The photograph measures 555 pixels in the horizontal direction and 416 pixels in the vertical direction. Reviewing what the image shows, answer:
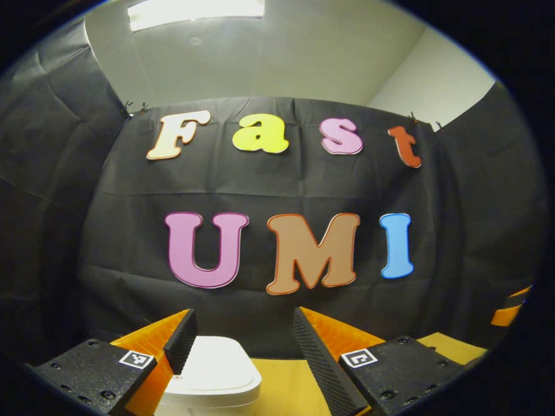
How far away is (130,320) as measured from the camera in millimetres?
502

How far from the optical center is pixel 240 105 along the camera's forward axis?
0.83 metres

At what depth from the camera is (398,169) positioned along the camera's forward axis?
27.69 inches

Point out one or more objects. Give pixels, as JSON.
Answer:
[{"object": "white desktop bin", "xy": [212, 387]}]

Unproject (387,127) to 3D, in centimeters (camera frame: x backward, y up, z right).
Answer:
(-77.5, 42.7, 53.6)

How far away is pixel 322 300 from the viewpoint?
631 millimetres

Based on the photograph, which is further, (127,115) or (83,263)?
(127,115)

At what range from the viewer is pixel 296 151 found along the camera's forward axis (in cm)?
75.5

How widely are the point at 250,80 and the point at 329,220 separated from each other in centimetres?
177.7

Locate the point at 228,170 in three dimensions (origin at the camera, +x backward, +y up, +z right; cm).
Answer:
(-71.6, 16.2, -18.0)

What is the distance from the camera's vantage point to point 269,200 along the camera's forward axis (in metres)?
0.69

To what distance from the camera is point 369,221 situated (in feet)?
2.23

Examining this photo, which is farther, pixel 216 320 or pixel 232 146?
pixel 232 146

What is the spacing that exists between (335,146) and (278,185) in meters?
0.31

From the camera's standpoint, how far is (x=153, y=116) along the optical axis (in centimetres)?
78.1

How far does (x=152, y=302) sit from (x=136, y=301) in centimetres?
7.6

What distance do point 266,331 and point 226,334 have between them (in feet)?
0.47

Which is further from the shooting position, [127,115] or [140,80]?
[140,80]
